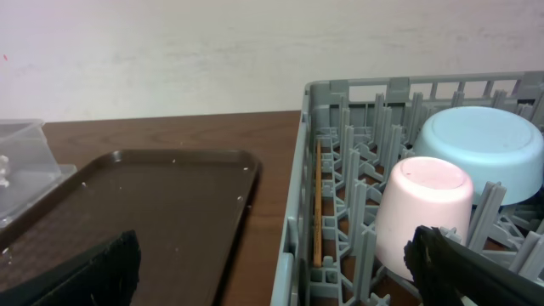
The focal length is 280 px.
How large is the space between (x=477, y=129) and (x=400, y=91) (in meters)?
0.186

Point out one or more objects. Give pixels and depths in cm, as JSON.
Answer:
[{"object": "chopstick", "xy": [317, 200], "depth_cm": 33.2}]

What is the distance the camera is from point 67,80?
648 millimetres

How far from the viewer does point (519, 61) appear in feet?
1.692

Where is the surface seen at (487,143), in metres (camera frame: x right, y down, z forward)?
(0.205, -0.008, 0.257)

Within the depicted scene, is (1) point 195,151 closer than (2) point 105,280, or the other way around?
(2) point 105,280

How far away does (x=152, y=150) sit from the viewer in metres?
0.500

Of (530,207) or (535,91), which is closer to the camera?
(530,207)

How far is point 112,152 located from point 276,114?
333 mm

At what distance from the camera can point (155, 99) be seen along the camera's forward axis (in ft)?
2.127

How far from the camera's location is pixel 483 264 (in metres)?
0.069

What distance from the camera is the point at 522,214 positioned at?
0.953 ft

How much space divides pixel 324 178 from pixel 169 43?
434 mm

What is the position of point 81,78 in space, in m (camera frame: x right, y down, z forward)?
(-0.443, -0.172, 0.642)

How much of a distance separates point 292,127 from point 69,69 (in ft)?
1.760

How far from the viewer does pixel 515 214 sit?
0.962 feet

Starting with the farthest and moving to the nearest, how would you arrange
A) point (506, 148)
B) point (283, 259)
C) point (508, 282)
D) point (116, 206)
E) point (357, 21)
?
point (357, 21) → point (116, 206) → point (506, 148) → point (283, 259) → point (508, 282)

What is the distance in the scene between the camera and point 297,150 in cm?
28.9
